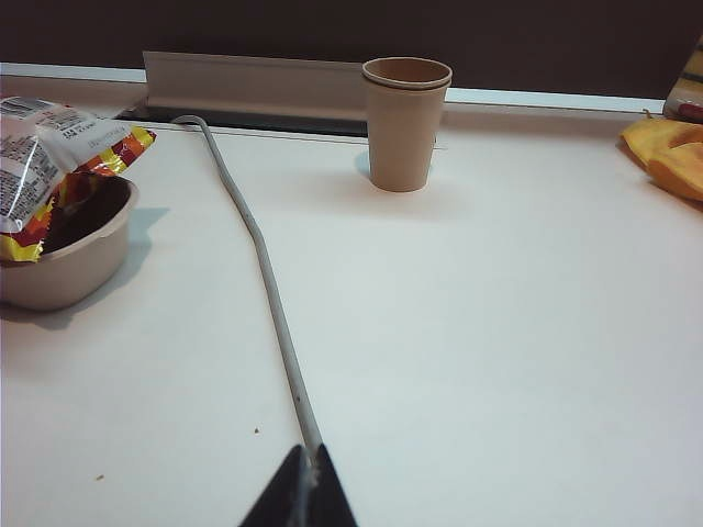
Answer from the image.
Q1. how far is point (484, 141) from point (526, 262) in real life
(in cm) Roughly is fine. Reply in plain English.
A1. Point (526, 262) and point (484, 141) sit about 23 cm from each other.

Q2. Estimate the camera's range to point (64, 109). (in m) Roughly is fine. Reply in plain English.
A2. Measured from the camera, point (64, 109) is 0.33 m away.

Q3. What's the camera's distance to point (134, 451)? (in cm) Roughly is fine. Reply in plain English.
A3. Point (134, 451) has a depth from the camera of 23 cm.

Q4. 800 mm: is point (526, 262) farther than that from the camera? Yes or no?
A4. no

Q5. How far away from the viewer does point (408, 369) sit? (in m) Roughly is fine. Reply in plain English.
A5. From the viewpoint of this photo, point (408, 369) is 0.27 m away.

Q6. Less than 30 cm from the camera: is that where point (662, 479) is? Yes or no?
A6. yes

